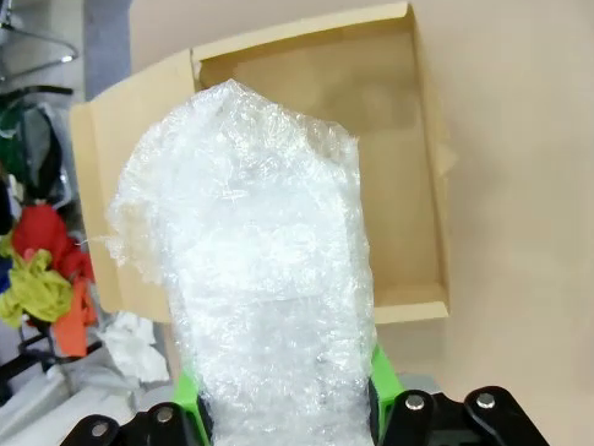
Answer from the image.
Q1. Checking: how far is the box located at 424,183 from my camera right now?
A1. About 402 mm.

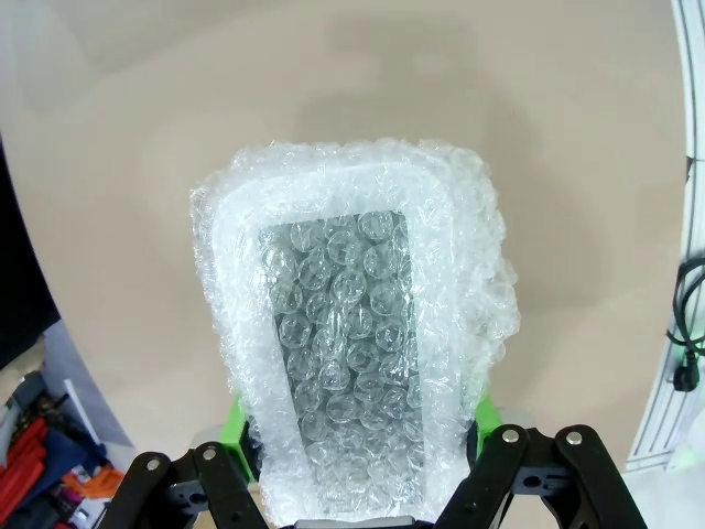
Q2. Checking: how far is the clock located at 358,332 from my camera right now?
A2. About 109 mm.

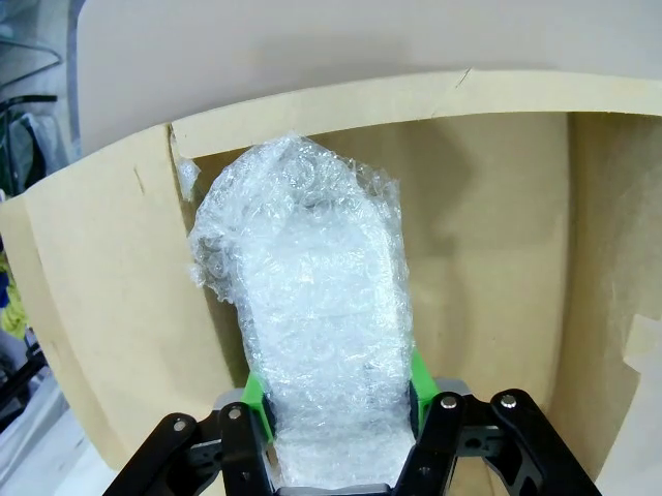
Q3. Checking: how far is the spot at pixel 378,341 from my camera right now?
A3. About 115 mm.

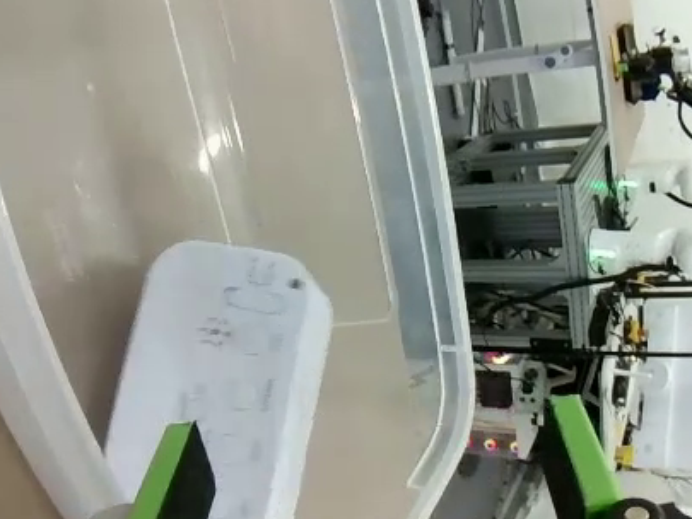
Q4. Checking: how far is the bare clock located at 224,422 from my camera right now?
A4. About 205 mm.

